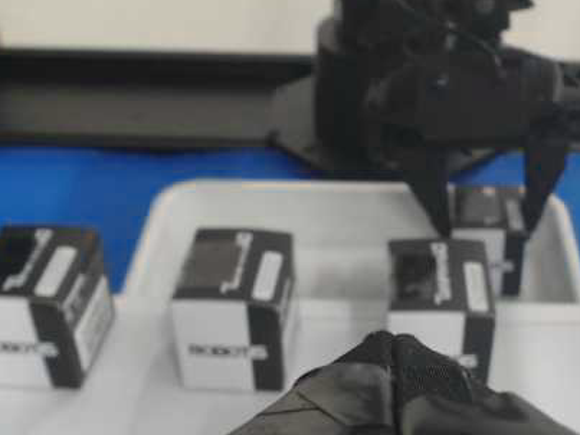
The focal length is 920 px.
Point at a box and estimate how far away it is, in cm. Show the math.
Pixel: (41, 313)
Opposite edges: (39, 226), (39, 386)
Size in pixels = 386 - 226 = 160 px
Physical size ≈ 7.9 cm
Depth = focal length · physical size / size in pixels = 920 · 7.9 / 160 = 45.4 cm
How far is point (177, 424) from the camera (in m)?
0.43
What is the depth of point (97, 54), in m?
0.91
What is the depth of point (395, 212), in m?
0.68
